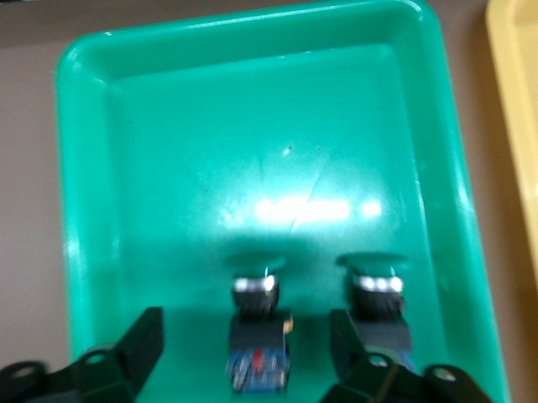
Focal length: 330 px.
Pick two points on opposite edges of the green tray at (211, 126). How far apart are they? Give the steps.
Real size ≈ 25.1 cm
Opposite edges: (64, 224), (470, 198)
Size in pixels = sqrt((470 - 64)^2 + (224 - 198)^2) = 407 px
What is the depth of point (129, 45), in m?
0.214
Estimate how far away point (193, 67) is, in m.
0.233
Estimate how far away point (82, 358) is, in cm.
10.8
